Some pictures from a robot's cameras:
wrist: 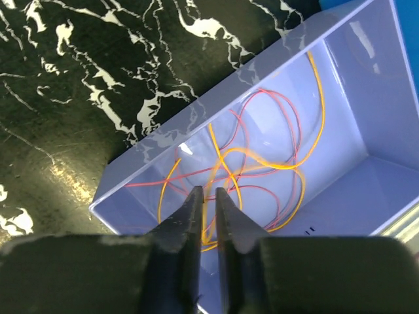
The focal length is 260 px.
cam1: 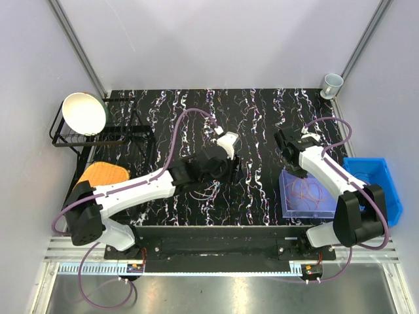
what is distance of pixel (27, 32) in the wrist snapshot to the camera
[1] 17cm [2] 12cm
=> [1]
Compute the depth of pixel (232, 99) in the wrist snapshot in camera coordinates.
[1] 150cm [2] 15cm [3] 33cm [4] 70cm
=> [2]
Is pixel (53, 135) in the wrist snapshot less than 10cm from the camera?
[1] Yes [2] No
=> [2]
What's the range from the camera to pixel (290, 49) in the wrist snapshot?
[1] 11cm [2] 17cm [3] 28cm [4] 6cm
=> [2]
